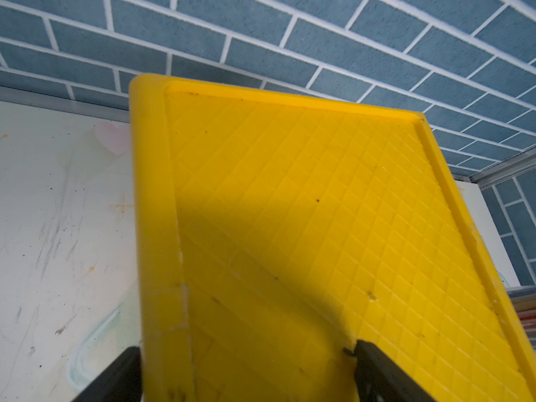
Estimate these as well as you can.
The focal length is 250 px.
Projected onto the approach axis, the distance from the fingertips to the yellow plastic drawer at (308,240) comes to 2.6 cm.
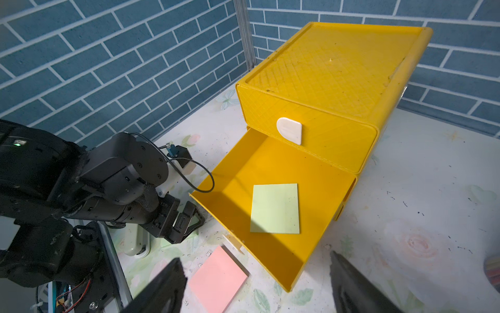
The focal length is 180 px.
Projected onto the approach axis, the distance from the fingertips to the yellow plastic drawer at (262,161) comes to 24.6 cm.
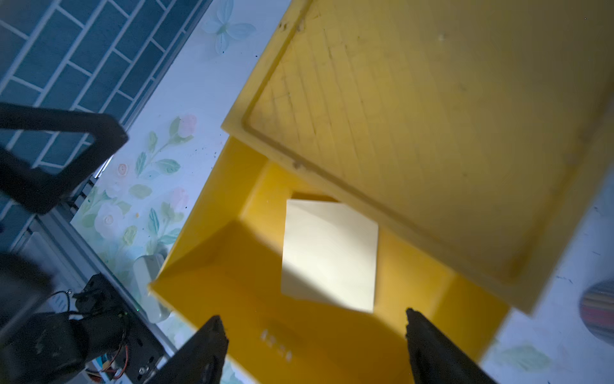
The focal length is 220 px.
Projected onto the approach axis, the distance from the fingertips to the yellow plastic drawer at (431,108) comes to 5.9 cm.
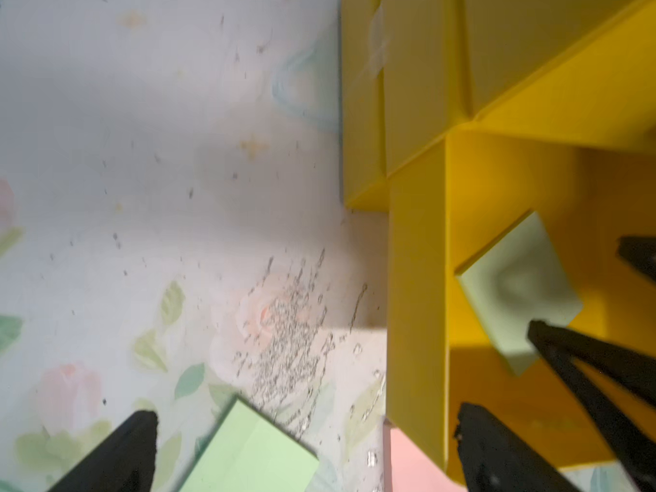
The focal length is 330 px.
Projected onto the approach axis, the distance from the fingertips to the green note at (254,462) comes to 7.9 cm.
